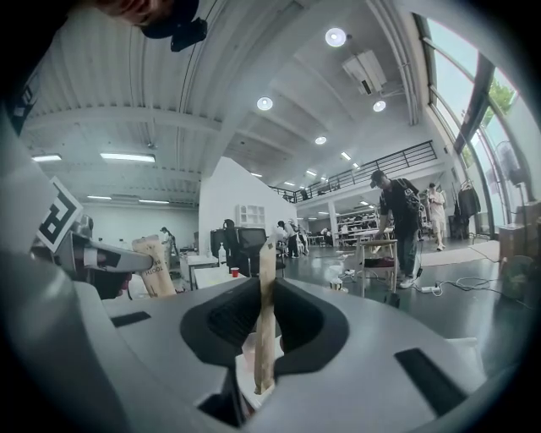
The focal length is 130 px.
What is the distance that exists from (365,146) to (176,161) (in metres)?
7.33

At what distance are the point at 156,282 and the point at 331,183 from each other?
724.8 centimetres

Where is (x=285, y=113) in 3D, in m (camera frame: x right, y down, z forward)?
(0.691, -4.259, 4.606)

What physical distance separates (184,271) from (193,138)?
2715mm

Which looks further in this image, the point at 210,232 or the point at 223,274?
the point at 210,232

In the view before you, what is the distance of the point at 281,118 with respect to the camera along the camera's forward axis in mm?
4891

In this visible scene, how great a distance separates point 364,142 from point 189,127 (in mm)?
6858

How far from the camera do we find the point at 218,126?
1.64m

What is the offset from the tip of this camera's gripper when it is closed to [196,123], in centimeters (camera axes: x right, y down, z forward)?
(-103.5, -136.2, 136.3)

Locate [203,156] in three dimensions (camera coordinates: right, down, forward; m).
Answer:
(-1.422, -1.256, 2.461)

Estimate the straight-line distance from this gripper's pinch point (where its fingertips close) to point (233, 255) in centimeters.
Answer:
207.2

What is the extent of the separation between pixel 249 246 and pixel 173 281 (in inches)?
101.23

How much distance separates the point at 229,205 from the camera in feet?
12.45

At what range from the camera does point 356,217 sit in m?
4.96

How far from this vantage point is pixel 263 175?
8593 mm

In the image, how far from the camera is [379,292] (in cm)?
114.8

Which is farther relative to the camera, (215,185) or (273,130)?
(273,130)

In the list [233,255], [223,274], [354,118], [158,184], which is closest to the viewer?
[223,274]

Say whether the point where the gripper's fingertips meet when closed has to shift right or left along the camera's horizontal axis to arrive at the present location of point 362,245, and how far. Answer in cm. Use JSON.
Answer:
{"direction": "right", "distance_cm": 99.1}

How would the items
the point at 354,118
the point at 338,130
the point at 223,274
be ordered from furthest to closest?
the point at 338,130
the point at 354,118
the point at 223,274

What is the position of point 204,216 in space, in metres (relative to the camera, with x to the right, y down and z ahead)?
(-1.486, 0.048, 2.793)

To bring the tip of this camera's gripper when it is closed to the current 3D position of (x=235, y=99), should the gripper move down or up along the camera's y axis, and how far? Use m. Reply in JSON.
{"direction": "up", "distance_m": 1.465}

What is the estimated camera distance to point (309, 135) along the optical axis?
572.5 centimetres

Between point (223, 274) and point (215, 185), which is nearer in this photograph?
point (223, 274)

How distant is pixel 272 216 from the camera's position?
4690 mm

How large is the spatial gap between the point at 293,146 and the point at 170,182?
608.9cm

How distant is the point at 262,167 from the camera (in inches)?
317.71
